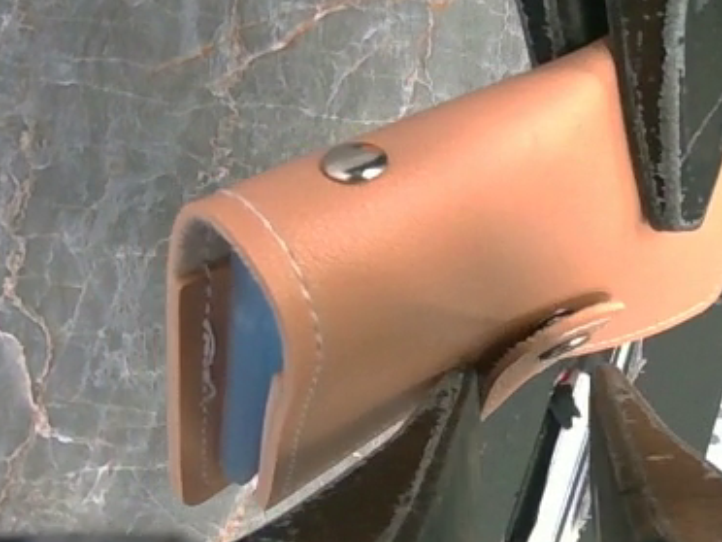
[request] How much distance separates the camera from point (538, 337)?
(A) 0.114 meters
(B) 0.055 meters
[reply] A
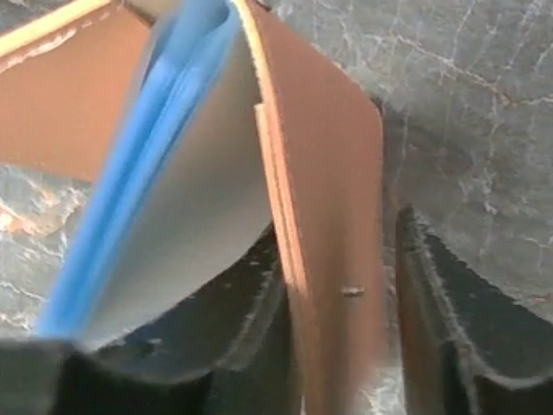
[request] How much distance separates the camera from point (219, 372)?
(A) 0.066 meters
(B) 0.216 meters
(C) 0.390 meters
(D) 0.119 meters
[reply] A
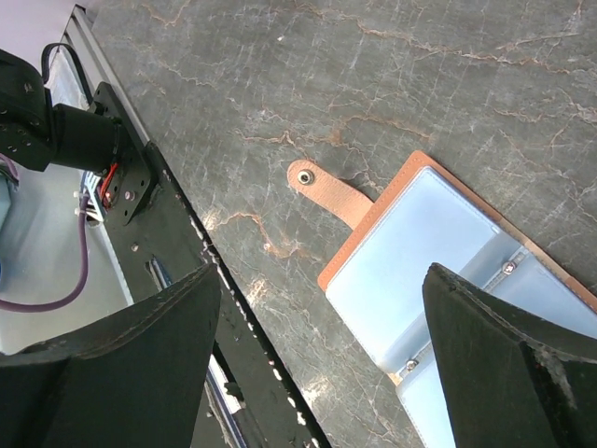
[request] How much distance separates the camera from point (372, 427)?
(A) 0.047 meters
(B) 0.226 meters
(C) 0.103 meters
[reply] B
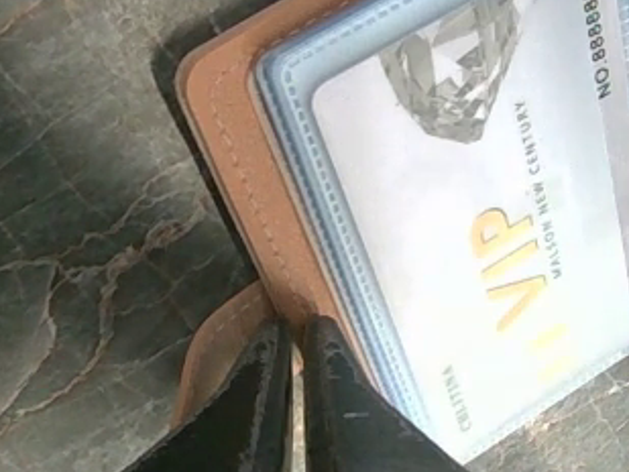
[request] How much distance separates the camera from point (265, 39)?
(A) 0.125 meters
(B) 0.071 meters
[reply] A
